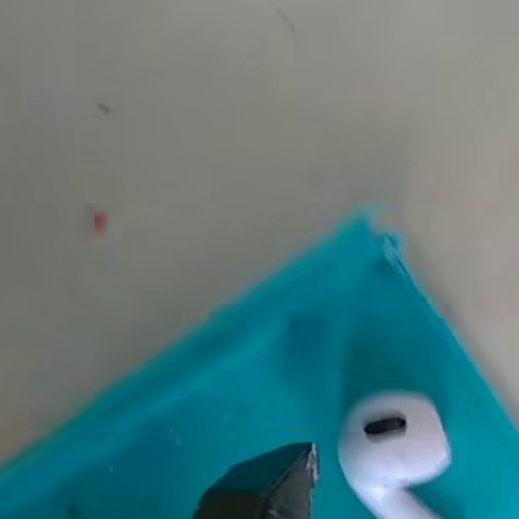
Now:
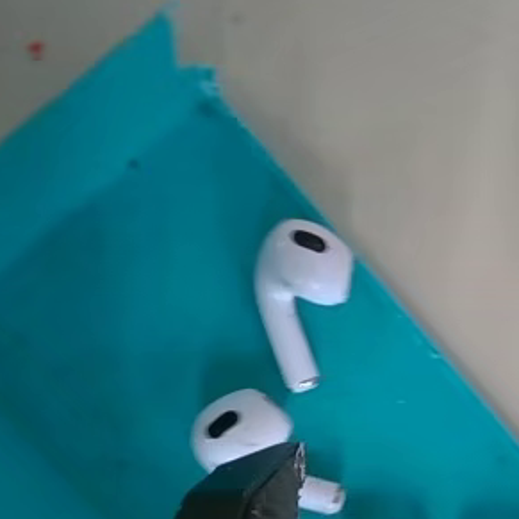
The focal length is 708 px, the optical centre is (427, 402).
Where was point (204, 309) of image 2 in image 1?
hidden
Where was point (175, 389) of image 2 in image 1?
out of view
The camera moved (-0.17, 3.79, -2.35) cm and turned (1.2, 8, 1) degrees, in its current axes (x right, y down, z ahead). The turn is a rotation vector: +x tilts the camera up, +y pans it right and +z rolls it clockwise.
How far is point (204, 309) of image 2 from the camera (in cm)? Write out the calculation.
In image 1: hidden, so can't triangulate
Depth by eye ≈ 15.1 cm
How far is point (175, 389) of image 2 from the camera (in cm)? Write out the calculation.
In image 1: out of view, so can't triangulate
Depth by eye ≈ 15.3 cm
